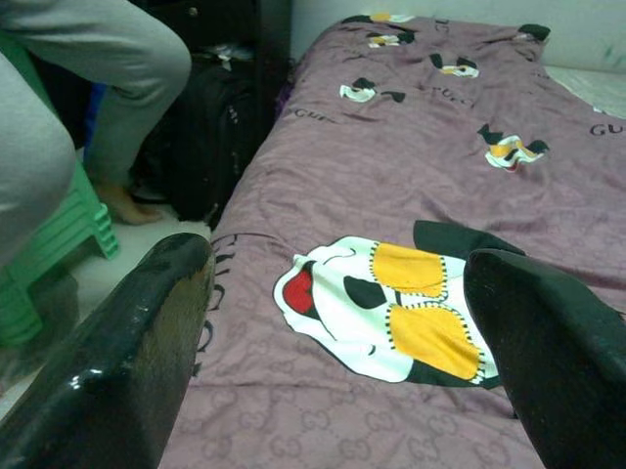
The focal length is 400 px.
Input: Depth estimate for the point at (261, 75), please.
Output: 40.8 inches
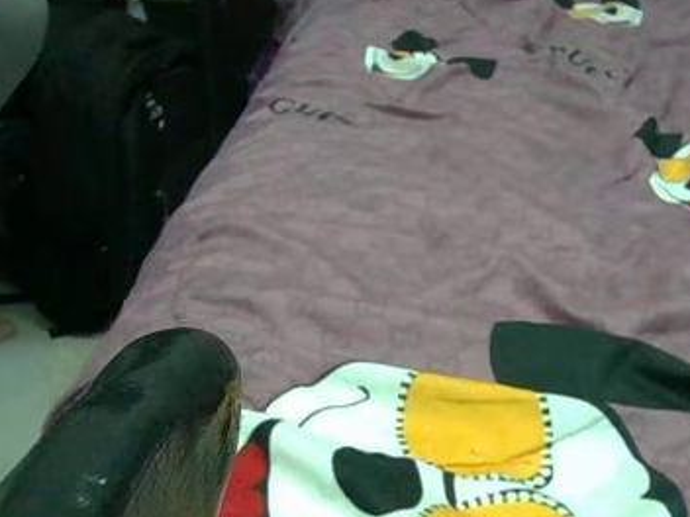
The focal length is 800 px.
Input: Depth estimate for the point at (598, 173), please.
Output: 23.5 inches
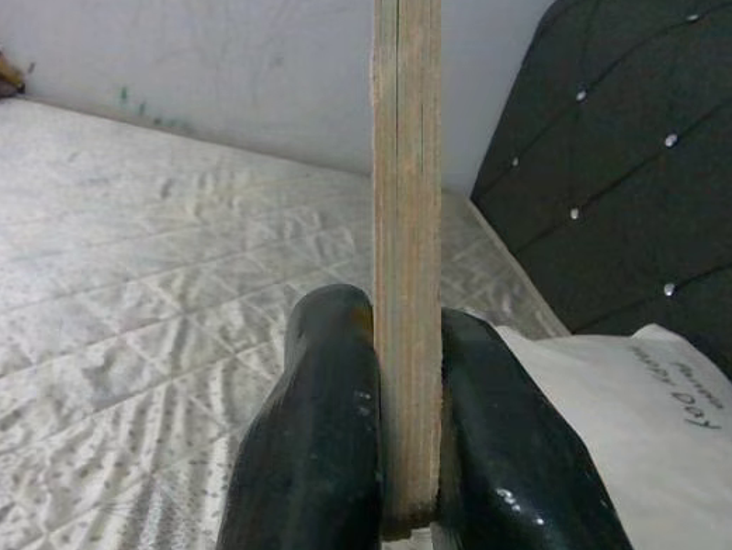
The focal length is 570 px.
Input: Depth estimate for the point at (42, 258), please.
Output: 29.6 inches
